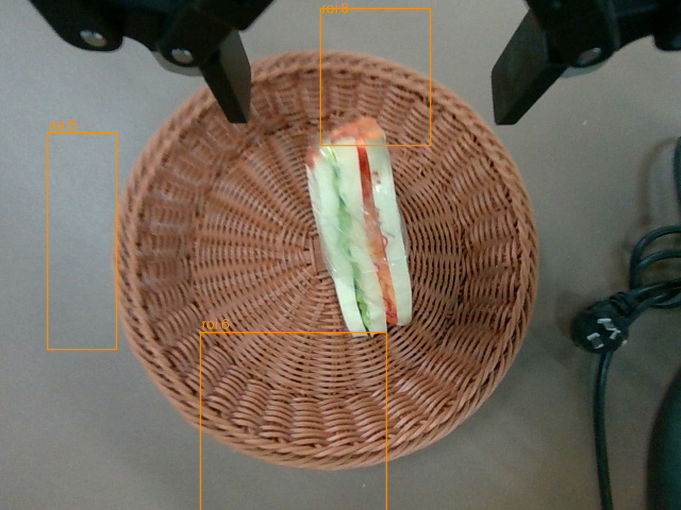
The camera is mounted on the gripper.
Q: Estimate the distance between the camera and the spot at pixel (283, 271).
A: 318 millimeters
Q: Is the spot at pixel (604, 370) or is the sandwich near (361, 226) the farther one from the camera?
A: the spot at pixel (604, 370)
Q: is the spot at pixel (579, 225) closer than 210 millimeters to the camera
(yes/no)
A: no
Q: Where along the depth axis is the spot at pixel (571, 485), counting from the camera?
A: 322 millimeters
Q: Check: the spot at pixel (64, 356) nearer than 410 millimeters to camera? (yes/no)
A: yes
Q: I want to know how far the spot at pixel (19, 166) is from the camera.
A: 332 millimeters
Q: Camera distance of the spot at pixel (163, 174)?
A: 291 millimeters
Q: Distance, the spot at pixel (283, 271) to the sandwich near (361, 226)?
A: 98 millimeters
